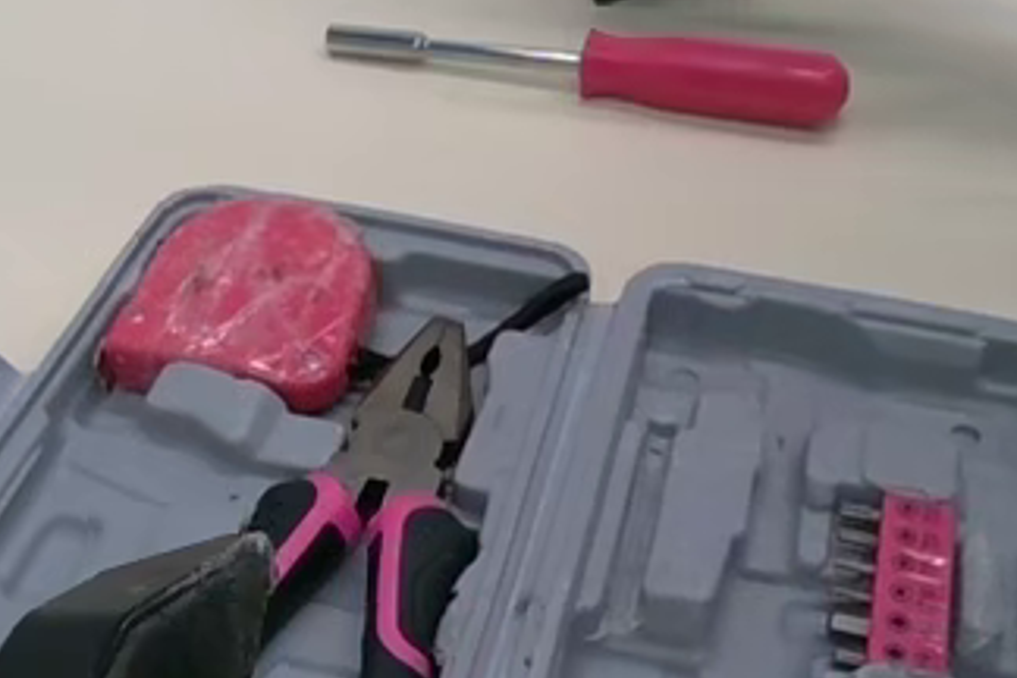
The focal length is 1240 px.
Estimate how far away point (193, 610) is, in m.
0.083
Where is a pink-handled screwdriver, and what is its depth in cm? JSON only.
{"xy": [710, 76], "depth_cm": 39.5}
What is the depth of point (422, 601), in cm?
24.9
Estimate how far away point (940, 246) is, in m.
0.364
